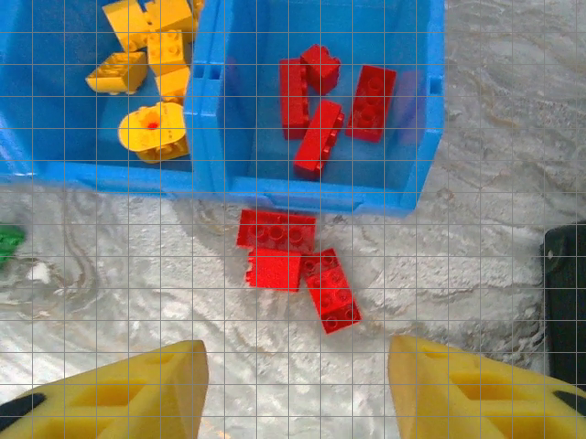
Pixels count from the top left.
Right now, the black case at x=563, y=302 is 26.8 cm from the gripper tips.
